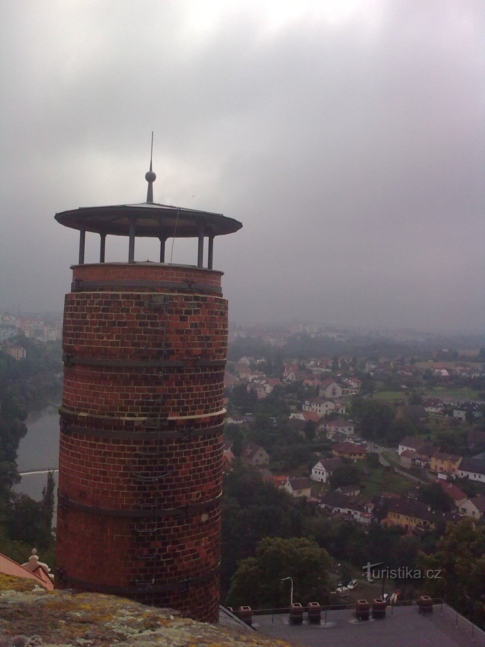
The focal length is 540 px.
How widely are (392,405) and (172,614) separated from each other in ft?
247

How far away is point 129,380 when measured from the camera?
4.30 metres

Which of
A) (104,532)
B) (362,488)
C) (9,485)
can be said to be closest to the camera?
(104,532)

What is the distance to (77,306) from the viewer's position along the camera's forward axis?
4.52m

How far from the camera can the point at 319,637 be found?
37.0 ft

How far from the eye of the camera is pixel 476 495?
148 feet

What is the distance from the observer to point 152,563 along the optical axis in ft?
13.9

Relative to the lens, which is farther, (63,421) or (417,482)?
(417,482)

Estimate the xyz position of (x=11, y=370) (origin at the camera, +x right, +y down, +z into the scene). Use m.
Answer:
(-29.31, 5.93, 68.44)

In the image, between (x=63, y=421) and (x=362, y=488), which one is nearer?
(x=63, y=421)

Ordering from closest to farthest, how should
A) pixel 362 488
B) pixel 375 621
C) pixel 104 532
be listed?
pixel 104 532 → pixel 375 621 → pixel 362 488

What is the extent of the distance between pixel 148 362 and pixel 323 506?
42.1 m

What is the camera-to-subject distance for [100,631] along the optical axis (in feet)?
8.27

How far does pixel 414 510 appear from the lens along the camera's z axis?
39.0m

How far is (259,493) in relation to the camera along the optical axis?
3703 cm

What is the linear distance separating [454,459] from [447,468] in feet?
3.74

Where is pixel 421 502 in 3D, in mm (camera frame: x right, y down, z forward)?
(13600, 13631, 40938)

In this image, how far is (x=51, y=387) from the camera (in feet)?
225

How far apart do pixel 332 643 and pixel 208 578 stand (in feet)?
26.1

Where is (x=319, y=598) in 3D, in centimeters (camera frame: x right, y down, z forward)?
(317, 1139, 2230)

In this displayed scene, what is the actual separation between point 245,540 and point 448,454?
29750 millimetres

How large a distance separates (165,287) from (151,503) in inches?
68.2

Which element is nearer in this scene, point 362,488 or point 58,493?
point 58,493
